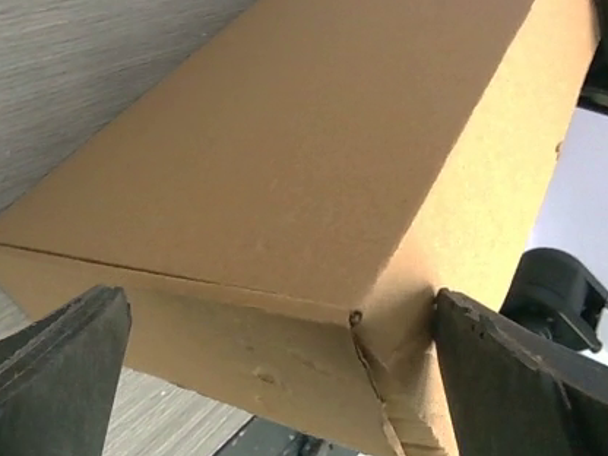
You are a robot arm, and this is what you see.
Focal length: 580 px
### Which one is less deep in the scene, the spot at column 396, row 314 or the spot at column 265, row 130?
The spot at column 396, row 314

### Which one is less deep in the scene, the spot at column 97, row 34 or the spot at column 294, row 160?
The spot at column 294, row 160

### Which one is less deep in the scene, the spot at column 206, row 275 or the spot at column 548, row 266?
The spot at column 206, row 275

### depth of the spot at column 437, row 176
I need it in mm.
148 millimeters

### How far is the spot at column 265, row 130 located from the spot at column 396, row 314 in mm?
96 millimeters

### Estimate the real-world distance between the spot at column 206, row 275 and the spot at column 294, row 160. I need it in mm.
50 millimeters

